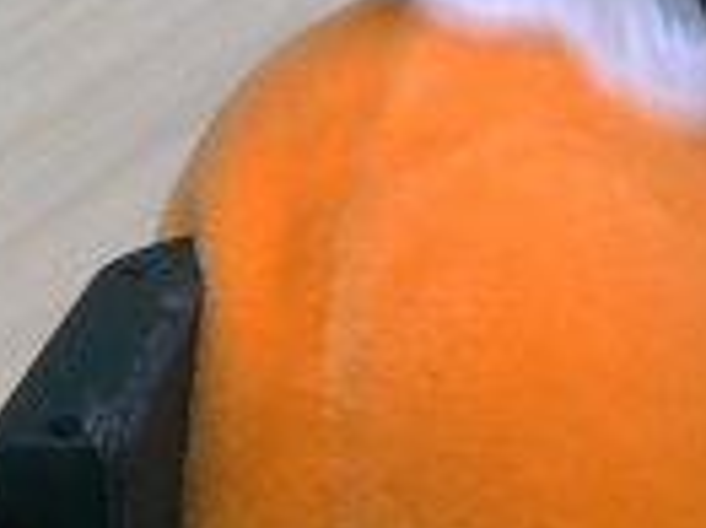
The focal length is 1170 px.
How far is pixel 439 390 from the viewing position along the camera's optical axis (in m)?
0.08

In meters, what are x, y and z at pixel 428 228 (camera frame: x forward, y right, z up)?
(0.084, 0.006, 0.003)

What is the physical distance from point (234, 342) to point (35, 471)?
0.069 ft

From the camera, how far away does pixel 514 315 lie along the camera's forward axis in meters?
0.08

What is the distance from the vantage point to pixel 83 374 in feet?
0.25

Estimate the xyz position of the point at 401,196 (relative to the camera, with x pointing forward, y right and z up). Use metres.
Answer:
(0.086, 0.004, 0.005)

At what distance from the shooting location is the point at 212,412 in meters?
0.08

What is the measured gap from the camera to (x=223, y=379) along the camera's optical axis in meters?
0.08

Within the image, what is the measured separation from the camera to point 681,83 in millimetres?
104

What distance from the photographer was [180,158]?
0.895 feet

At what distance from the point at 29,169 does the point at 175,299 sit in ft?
0.66

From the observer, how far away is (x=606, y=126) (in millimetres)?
92

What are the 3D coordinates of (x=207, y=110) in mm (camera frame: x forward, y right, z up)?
(285, -35, 37)

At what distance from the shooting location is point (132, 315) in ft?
0.27

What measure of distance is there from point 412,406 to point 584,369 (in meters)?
0.01

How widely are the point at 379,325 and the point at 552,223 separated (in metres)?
0.01

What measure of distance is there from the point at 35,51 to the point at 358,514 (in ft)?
0.86
